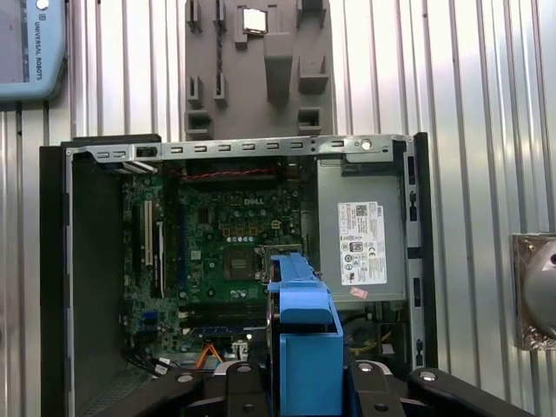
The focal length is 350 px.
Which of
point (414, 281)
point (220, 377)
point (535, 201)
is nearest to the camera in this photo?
point (220, 377)

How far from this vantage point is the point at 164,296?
399 mm

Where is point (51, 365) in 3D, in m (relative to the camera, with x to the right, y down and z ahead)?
(-0.203, 0.138, 0.309)

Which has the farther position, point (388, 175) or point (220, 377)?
point (388, 175)

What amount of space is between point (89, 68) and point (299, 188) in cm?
35.6

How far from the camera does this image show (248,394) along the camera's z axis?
97mm

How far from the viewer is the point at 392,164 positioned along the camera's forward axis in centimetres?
32.4

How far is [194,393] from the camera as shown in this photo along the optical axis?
0.102m

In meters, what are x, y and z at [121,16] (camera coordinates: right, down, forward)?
(-0.228, -0.288, 0.503)

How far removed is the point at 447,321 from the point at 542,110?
33.1 centimetres

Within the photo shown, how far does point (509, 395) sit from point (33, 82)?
78.5cm

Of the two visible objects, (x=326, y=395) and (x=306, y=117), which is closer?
(x=326, y=395)

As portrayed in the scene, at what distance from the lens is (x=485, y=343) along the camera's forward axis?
478 millimetres

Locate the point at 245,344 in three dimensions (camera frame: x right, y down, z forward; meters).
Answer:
(-0.039, 0.169, 0.440)

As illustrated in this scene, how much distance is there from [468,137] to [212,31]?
39.7 cm

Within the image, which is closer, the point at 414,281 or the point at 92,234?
the point at 414,281

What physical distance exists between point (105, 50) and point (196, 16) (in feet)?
0.484

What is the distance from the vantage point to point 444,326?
18.90 inches

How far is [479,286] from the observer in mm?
481

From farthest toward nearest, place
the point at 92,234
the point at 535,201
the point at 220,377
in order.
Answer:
the point at 535,201 > the point at 92,234 > the point at 220,377

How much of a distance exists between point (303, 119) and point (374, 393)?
0.412 m

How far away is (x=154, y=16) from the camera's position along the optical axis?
19.80 inches

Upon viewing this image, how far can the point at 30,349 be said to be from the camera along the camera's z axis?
484 mm
